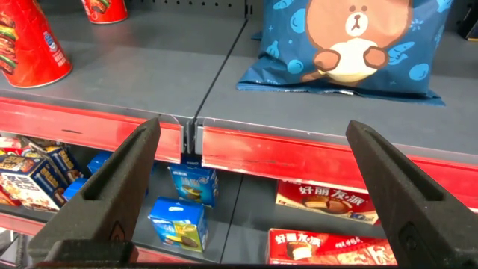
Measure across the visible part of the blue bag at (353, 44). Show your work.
Real span ≈ 17.2 cm
Endpoints: (262, 38), (435, 51)
Span in the image = sqrt((435 - 262)^2 + (51 - 38)^2) = 173 px
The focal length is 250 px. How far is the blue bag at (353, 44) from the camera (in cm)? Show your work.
Distance from the camera = focal length * real span / span in the image = 250 * 17.2 / 173 = 24.9 cm
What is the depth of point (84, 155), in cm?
70.1
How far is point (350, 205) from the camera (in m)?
0.556
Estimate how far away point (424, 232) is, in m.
0.071
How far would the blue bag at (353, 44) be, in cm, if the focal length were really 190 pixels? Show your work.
Distance from the camera = focal length * real span / span in the image = 190 * 17.2 / 173 = 18.9 cm
